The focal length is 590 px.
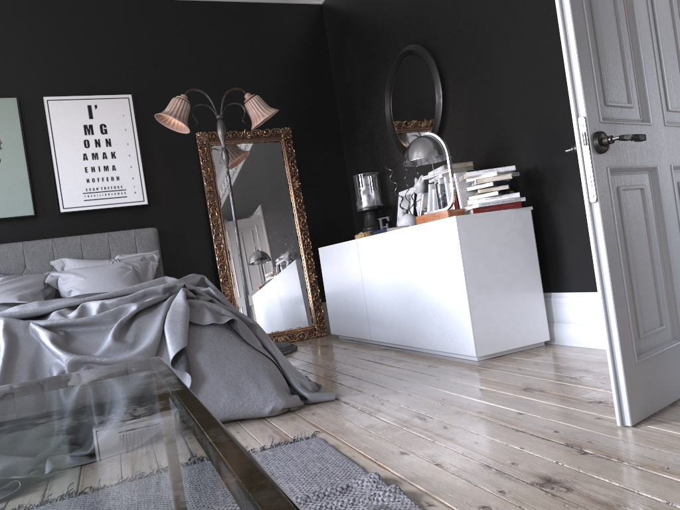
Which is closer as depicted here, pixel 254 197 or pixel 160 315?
pixel 160 315

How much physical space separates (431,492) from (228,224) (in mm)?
4423

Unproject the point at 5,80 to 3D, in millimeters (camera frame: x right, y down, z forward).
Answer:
(-2971, -1660, 5232)

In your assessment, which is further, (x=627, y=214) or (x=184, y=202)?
(x=184, y=202)

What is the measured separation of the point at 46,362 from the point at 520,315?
263 centimetres

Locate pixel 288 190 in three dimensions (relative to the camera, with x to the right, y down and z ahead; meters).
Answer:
(-0.53, -0.78, 6.07)

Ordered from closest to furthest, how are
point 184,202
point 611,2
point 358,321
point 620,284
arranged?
point 620,284 → point 611,2 → point 358,321 → point 184,202

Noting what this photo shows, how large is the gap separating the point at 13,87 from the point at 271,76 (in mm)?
2409

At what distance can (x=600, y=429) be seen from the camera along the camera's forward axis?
2.05 meters

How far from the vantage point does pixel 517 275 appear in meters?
3.60

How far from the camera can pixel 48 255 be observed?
16.8ft

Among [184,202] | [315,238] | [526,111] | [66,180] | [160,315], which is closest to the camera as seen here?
[160,315]

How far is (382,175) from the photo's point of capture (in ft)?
18.6

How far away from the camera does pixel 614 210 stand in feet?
6.76

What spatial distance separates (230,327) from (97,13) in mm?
3982

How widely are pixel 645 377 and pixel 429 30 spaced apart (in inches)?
132

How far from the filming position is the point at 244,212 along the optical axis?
231 inches

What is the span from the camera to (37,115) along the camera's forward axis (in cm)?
532

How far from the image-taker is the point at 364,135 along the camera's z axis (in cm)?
591

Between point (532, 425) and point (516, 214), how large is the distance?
5.68 feet

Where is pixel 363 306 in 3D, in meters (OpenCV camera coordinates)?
(0.20, 0.33, 4.88)

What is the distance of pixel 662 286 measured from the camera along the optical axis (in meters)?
2.28
